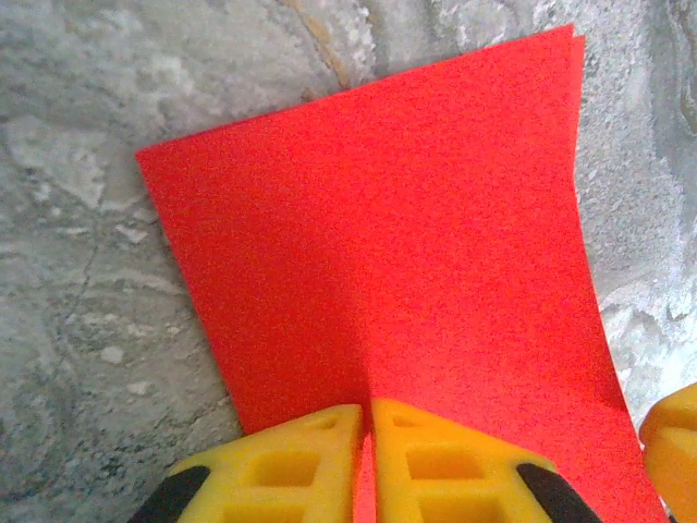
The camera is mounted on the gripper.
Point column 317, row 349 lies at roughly 7.7 centimetres from the camera.
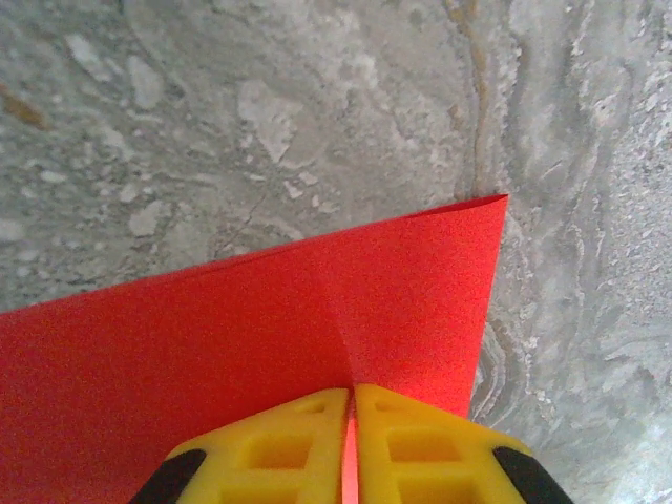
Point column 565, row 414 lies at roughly 16.2 centimetres from the camera.
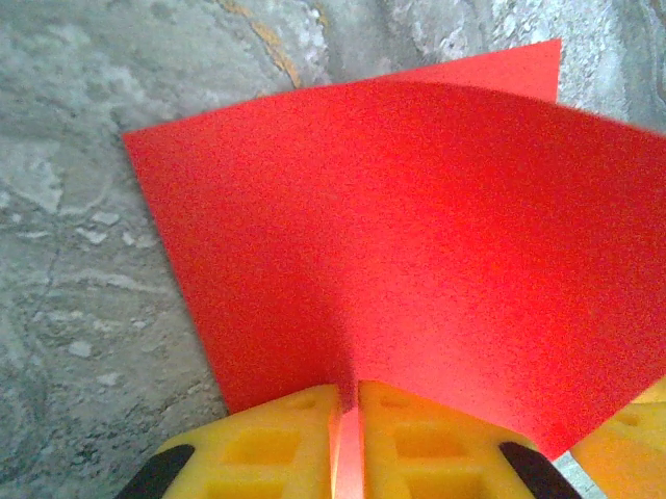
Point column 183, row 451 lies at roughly 6.2 centimetres from the camera.
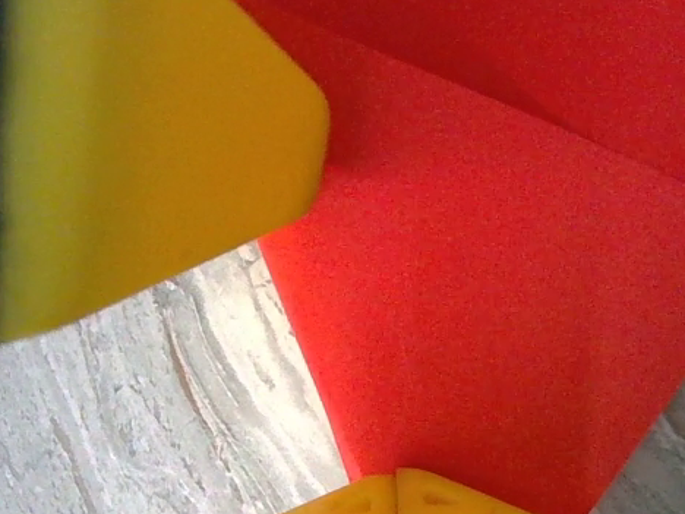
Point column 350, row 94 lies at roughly 8.5 centimetres from the camera.
